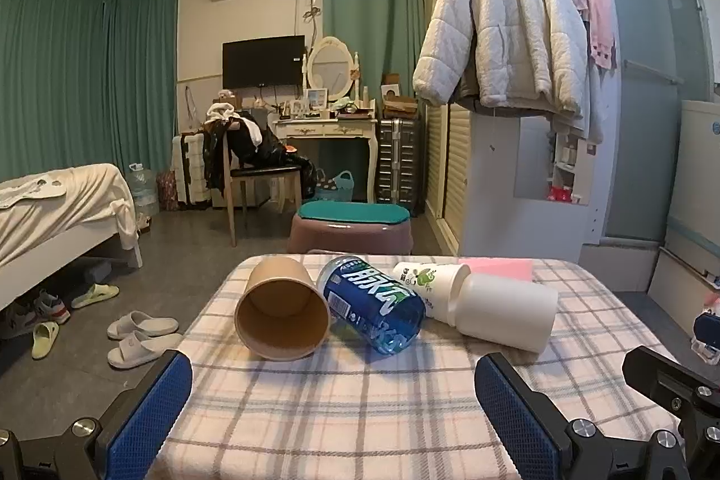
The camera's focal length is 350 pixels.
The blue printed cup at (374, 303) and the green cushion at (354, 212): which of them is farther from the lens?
It would be the green cushion.
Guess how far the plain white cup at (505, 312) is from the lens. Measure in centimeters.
The plain white cup at (505, 312) sits about 30.4cm away.
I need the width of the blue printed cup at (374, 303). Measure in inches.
Somewhere near 2.4in.
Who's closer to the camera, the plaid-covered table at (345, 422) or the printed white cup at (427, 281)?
The plaid-covered table, I think.
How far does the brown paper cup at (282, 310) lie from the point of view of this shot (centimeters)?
The depth is 39.0cm.
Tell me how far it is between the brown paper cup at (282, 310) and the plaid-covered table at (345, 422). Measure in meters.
approx 0.167m
